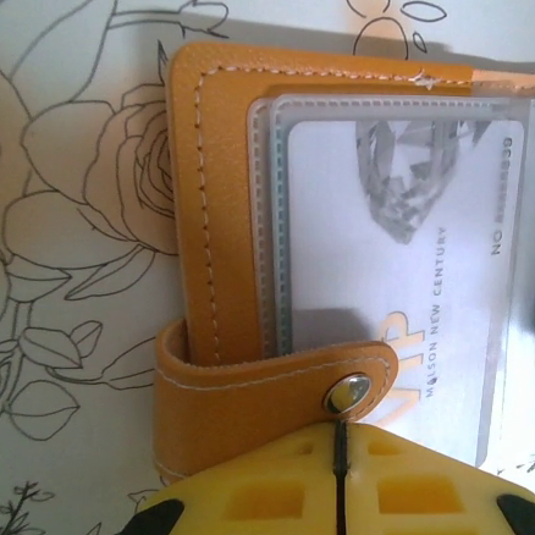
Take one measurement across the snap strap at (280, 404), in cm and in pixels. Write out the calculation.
Actual size: about 4.0 cm
Opposite edges: (154, 400), (373, 408)
Size in the image = sqrt((373 - 154)^2 + (408 - 400)^2) = 219 px
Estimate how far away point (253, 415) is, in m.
0.077
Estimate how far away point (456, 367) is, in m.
0.109
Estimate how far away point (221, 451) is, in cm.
7.6
